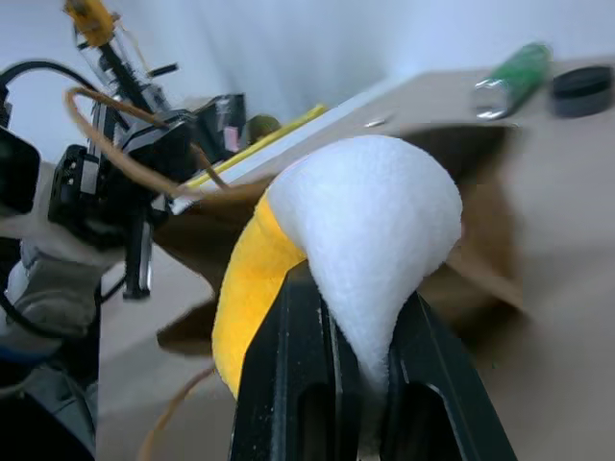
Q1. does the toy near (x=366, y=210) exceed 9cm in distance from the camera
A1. no

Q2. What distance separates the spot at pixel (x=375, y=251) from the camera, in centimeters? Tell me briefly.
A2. Estimated at 6.1cm.

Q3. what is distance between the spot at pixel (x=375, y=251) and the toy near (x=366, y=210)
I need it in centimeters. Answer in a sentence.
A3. They're about 0.7cm apart.

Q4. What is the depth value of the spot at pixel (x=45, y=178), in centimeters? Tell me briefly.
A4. About 23.3cm from the camera.

